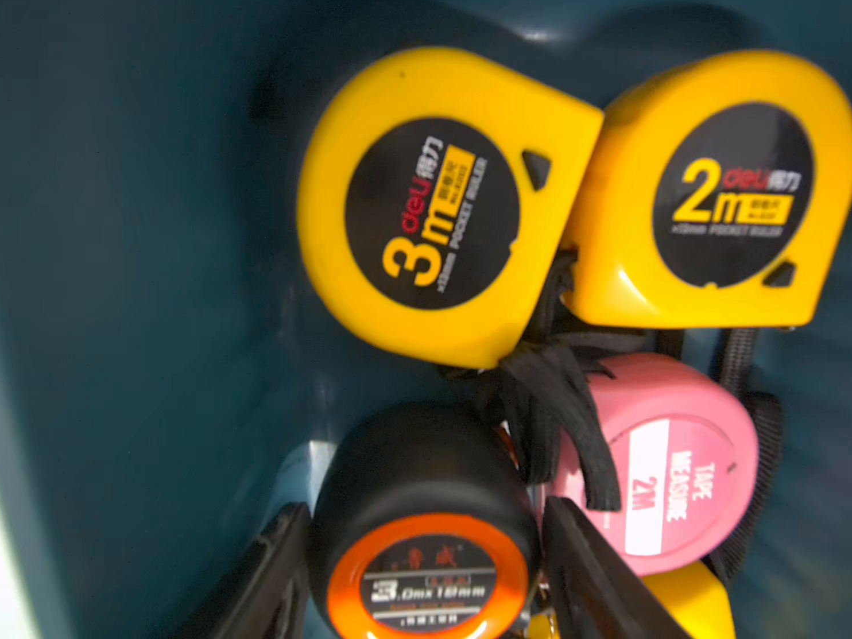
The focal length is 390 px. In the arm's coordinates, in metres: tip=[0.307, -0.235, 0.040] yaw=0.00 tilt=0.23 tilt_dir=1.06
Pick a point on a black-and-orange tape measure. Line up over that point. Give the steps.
Black-and-orange tape measure: at (419, 463)
Spot straight below the gripper: (410, 512)
Error right in the image: about 0.001 m
Error up in the image: about 0.020 m
Image right, in the arm's axes = (cos(yaw), sin(yaw)) = (cos(0.00), sin(0.00)) = (1.000, 0.000)
Image up, in the arm's axes = (-sin(yaw), cos(yaw)) = (0.000, 1.000)
Move = error right * image right + error up * image up = 0.001 * (1.000, 0.000) + 0.020 * (0.000, 1.000) = (0.001, 0.020) m
Target = tip + move = (0.307, -0.235) + (0.001, 0.020) = (0.308, -0.215) m
Length of the move = sqrt(0.001^2 + 0.020^2) = 0.02002 m
Lined up already (within 0.02 m)? 0.02002 >= 0.02, so no
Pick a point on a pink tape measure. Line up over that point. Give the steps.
Pink tape measure: at (682, 474)
Spot straight below the gripper: (410, 512)
Error right in the image: about 0.071 m
Error up in the image: about 0.004 m
Image right, in the arm's axes = (cos(yaw), sin(yaw)) = (cos(0.00), sin(0.00)) = (1.000, 0.000)
Image up, in the arm's axes = (-sin(yaw), cos(yaw)) = (0.000, 1.000)
Move = error right * image right + error up * image up = 0.071 * (1.000, 0.000) + 0.004 * (0.000, 1.000) = (0.071, 0.004) m
Target = tip + move = (0.307, -0.235) + (0.071, 0.004) = (0.378, -0.231) m
Length of the move = sqrt(0.071^2 + 0.004^2) = 0.071 m
Lined up already (within 0.02 m)? 0.071 >= 0.02, so no
